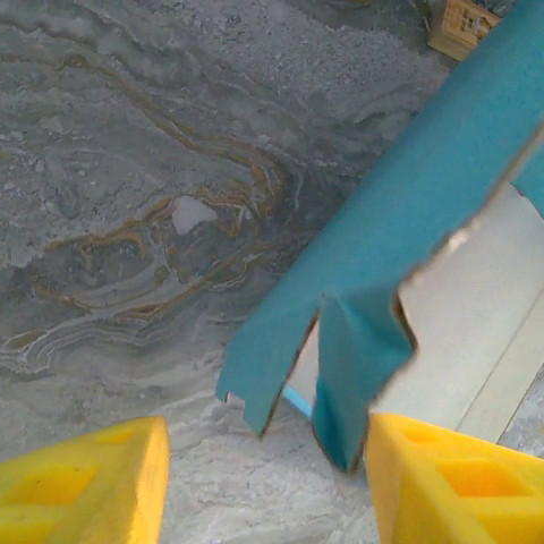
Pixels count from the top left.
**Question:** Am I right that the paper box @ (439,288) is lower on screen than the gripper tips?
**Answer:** no

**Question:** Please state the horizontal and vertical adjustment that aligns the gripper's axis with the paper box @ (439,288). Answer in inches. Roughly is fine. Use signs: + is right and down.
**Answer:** (+4, +2)

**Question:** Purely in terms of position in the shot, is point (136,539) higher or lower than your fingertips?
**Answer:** lower

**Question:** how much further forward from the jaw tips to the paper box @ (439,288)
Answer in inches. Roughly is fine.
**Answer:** 6

